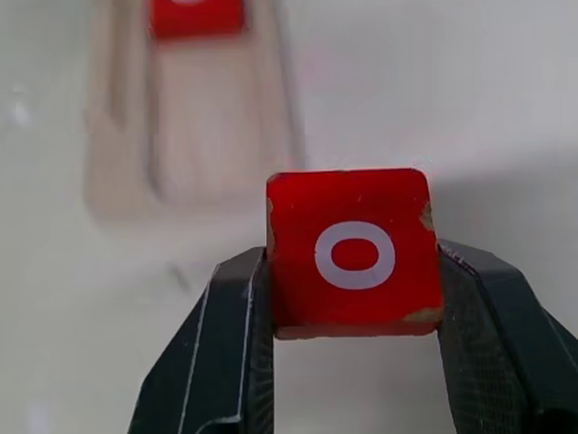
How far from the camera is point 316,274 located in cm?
9.4

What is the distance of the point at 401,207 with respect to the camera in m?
0.098

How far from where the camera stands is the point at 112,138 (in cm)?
16.7

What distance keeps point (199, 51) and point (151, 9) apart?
23 mm

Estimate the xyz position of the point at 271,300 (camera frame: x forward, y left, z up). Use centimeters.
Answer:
(9.1, 0.3, -1.5)

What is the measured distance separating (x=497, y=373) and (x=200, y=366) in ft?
0.123

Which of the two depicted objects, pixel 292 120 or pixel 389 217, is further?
pixel 292 120

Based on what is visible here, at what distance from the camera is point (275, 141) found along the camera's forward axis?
0.167 m

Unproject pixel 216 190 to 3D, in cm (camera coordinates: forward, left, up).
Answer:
(15.7, 2.1, 0.8)

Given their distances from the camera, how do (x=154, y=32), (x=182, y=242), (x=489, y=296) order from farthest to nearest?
(x=154, y=32) → (x=182, y=242) → (x=489, y=296)

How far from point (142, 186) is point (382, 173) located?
0.083 m

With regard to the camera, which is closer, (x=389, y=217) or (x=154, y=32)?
(x=389, y=217)

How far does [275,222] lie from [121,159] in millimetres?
82

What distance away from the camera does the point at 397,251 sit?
3.70 inches

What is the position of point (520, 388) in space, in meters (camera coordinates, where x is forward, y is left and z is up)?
(0.060, -0.027, -0.020)

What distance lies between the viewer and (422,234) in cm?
9.5

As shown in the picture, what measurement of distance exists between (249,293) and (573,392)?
0.043 metres

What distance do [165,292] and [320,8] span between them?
122 mm

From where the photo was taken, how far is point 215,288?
0.078m

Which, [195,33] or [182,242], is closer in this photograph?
[182,242]

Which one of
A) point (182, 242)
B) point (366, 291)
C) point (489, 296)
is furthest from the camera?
point (182, 242)

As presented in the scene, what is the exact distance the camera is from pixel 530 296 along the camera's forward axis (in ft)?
0.231

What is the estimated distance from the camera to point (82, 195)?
0.515 feet
